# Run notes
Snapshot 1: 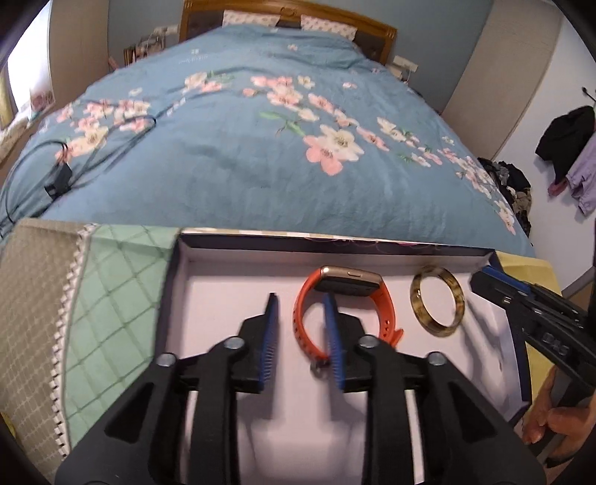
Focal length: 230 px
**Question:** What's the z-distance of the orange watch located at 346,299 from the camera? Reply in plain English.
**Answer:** Around 152 millimeters.

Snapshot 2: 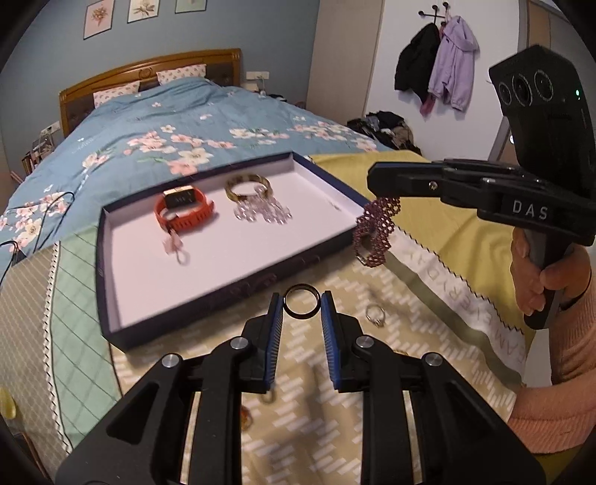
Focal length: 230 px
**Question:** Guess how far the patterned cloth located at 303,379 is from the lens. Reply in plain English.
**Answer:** Estimated at 142 millimeters.

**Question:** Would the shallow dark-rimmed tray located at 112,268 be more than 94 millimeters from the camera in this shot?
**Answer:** yep

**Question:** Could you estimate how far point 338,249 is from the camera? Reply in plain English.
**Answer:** Around 235 millimeters.

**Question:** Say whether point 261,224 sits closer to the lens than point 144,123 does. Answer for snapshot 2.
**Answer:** yep

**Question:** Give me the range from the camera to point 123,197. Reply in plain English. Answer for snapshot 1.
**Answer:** 234 millimeters or so.

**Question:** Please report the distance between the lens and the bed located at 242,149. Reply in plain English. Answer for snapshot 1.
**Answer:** Close to 308 millimeters.

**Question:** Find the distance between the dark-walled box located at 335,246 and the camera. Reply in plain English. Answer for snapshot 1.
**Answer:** Its depth is about 146 millimeters.

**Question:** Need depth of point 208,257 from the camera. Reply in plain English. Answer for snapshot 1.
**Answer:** Roughly 136 millimeters from the viewpoint.

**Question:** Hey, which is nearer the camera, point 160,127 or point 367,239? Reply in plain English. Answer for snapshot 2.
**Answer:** It's point 367,239.

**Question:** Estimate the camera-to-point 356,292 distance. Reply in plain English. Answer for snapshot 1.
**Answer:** Around 146 millimeters.

